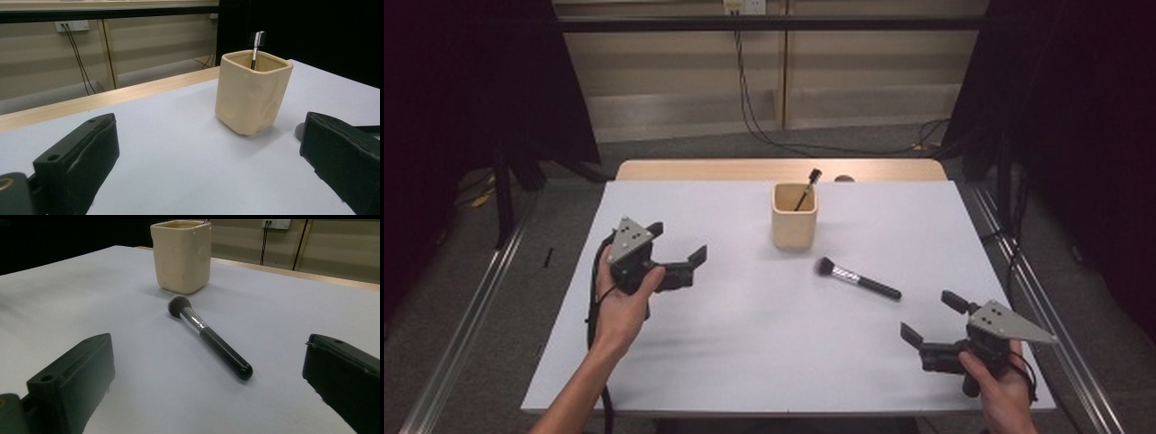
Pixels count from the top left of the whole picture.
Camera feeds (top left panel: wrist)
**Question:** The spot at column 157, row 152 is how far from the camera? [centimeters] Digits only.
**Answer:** 26.7

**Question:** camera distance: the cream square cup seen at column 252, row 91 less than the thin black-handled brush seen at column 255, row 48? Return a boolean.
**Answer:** true

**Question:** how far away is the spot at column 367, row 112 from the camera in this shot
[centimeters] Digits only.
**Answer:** 37.5

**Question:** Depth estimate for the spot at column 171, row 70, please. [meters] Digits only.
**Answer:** 1.930

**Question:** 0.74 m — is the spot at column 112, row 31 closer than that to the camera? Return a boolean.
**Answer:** false

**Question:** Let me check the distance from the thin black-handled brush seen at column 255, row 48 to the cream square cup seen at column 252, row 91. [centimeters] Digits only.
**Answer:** 9.4

